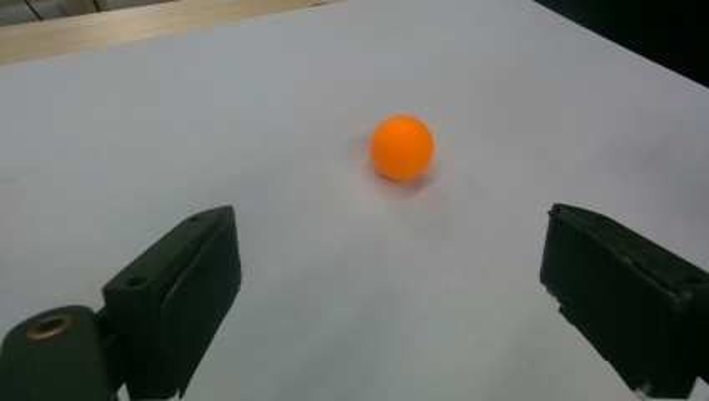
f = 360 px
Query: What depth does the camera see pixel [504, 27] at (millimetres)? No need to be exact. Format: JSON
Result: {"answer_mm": 407}
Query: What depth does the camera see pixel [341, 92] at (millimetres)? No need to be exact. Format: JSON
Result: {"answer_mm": 289}
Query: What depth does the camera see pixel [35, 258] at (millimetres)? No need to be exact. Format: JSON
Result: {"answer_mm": 172}
